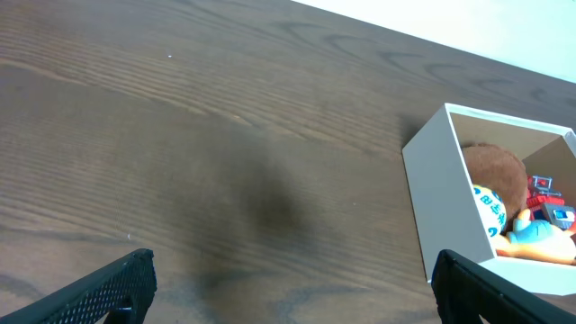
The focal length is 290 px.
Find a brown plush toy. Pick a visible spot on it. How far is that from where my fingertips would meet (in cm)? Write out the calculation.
Where the fingertips would meet: pixel (288, 265), depth ≈ 9.5 cm
Brown plush toy: pixel (497, 170), depth ≈ 32.9 cm
Ahead = object depth − fingertip depth = 32.9 − 9.5 = 23.4 cm
Right of the fingertips ≈ 23.5 cm
Down from the fingertips ≈ -2.4 cm
Straight-line distance = √(ahead² + right² + down²) = √(23.4² + 23.5² + (-2.4)²) = 33.3 cm
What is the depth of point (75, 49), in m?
0.40
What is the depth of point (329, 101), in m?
0.45
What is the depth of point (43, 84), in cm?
36.0
